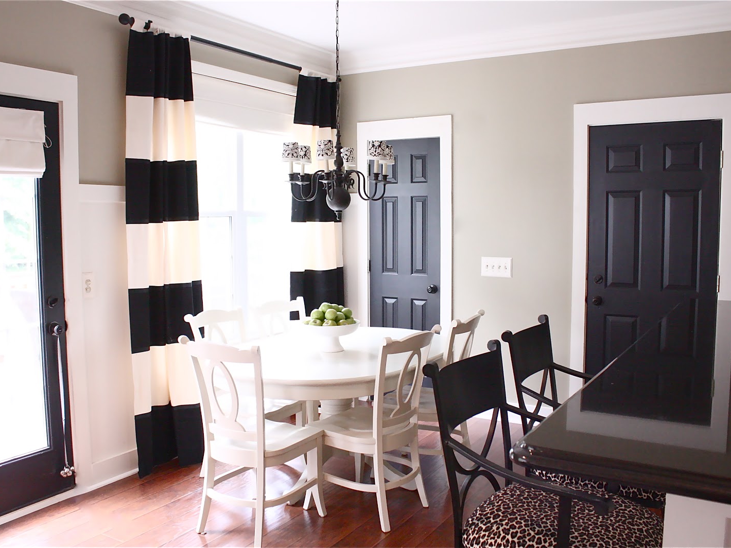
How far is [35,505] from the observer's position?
9.81 feet

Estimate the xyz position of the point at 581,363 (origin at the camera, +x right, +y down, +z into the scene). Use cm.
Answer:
(144, 59, 415)

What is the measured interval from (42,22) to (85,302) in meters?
1.38

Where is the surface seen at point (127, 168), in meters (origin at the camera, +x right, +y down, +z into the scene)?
(-1.27, -0.56, 3.30)

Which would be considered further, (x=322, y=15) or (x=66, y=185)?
(x=322, y=15)

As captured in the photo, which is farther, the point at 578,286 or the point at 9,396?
the point at 578,286

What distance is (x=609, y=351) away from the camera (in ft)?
13.4

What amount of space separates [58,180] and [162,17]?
1139 mm

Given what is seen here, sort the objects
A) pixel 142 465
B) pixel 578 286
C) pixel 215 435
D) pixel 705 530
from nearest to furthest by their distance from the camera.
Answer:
pixel 705 530, pixel 215 435, pixel 142 465, pixel 578 286

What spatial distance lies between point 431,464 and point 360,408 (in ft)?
2.41

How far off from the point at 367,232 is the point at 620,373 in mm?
3264

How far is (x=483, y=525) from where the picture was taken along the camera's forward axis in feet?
5.65

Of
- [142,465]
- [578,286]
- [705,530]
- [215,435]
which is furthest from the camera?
[578,286]

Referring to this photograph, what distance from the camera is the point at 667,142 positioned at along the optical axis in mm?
3859

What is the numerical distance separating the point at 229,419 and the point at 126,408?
1.06 meters

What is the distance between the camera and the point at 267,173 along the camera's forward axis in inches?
177

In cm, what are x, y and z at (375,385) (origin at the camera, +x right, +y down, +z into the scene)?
(4, 49, 274)

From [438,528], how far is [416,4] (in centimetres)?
283

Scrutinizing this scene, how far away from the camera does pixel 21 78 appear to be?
2857mm

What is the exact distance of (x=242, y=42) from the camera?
159 inches

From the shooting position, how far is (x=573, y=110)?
409 centimetres

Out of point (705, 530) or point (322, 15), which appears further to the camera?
point (322, 15)

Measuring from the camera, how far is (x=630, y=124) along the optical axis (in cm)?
395
